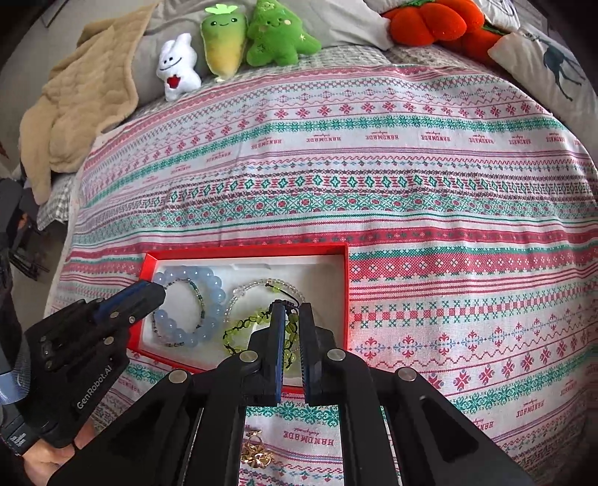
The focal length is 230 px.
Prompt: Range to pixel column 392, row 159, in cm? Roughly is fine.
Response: 23 cm

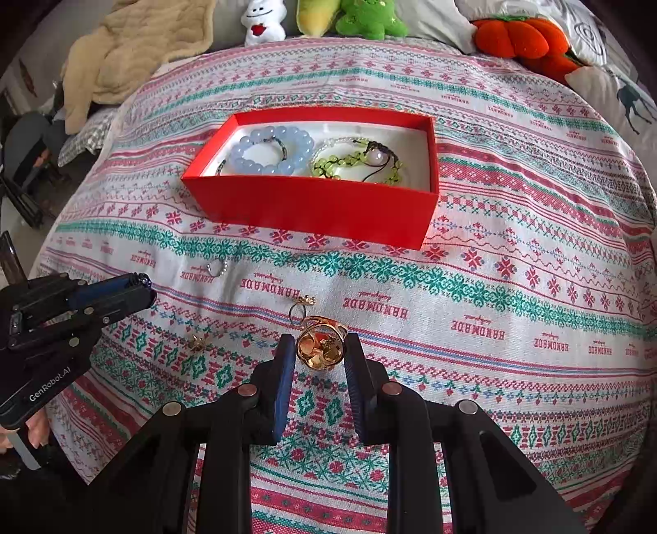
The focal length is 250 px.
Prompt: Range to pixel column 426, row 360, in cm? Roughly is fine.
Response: 14 cm

